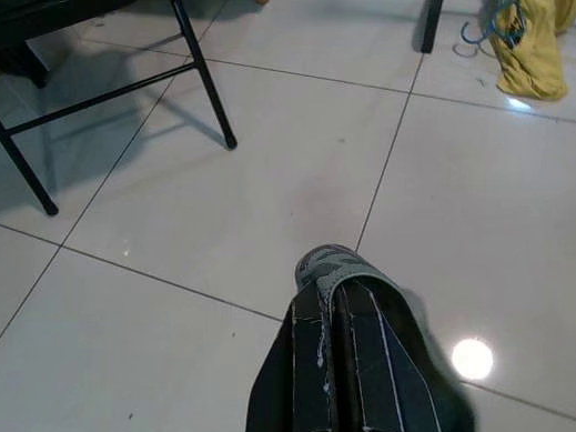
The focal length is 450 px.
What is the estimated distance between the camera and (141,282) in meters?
0.80

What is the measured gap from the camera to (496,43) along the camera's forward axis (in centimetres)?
95.3

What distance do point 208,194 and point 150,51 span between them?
1.494ft

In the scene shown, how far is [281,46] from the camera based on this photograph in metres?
1.05

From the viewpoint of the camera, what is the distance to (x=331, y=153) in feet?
2.90

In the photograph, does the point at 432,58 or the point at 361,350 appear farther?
the point at 432,58

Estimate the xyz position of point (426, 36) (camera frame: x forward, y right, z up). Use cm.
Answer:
(95.7, 29.4, 38.1)

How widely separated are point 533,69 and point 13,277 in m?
1.07

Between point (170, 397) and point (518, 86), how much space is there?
0.86 metres

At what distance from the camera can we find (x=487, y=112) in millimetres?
891

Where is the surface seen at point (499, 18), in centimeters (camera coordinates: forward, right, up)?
(94.0, 44.4, 41.3)

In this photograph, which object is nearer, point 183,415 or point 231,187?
point 183,415

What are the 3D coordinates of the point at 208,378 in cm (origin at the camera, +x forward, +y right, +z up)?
(70.9, -12.5, -25.5)

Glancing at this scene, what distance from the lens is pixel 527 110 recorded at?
88.4cm

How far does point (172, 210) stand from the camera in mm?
864

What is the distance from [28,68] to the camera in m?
1.05

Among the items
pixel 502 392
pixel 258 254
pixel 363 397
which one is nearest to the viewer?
pixel 363 397

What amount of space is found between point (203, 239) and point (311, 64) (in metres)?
0.47

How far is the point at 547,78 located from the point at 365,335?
990 millimetres

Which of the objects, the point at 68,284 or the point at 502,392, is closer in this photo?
the point at 502,392

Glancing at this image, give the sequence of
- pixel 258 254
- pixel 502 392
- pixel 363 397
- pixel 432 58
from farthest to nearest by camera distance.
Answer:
pixel 432 58 > pixel 258 254 > pixel 502 392 > pixel 363 397

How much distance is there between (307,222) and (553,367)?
1.456 feet

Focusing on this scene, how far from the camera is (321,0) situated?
3.668 feet
